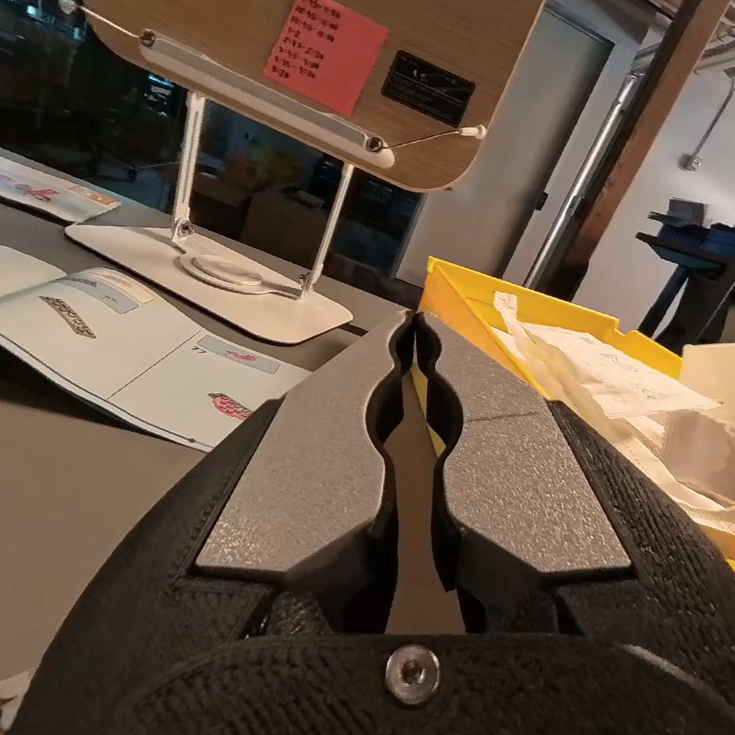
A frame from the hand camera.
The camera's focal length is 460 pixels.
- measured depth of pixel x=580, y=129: 362 cm
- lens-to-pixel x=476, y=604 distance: 20 cm
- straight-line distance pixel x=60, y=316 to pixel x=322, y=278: 36 cm
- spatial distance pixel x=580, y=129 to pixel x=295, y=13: 412 cm
